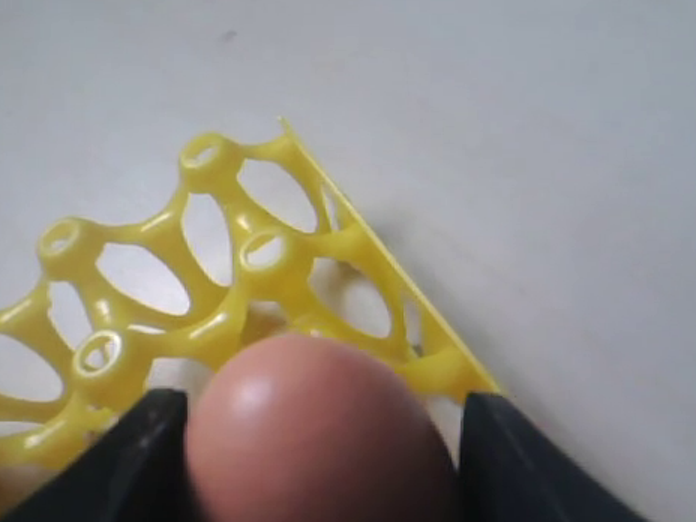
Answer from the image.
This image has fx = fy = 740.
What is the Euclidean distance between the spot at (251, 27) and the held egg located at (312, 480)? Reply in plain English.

Around 0.266 m.

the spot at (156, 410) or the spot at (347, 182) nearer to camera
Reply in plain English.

the spot at (156, 410)

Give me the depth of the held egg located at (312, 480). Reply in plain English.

Around 0.097 m.

